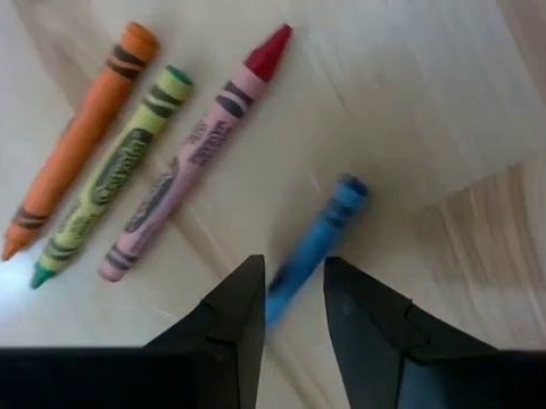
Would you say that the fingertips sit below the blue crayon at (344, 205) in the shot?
Yes.
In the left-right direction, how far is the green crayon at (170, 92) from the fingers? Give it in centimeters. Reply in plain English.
The lateral shift required before the jaws line up with the green crayon at (170, 92) is 3.5 cm left.
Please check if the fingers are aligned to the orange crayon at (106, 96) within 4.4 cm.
no
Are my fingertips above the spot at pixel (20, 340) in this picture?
Yes.
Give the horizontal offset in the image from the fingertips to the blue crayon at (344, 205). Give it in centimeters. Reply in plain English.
The arm's lateral step to align the jaws with the blue crayon at (344, 205) is 1.2 cm right.
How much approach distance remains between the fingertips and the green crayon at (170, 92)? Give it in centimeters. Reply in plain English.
Along the tool axis, the green crayon at (170, 92) sits beyond the tool tip by 0.7 cm.
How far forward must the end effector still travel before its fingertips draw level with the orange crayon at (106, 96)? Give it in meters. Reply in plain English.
Ignoring sideways offset, the orange crayon at (106, 96) is ahead of the fingertips along the gripper's axis by 0.010 m.
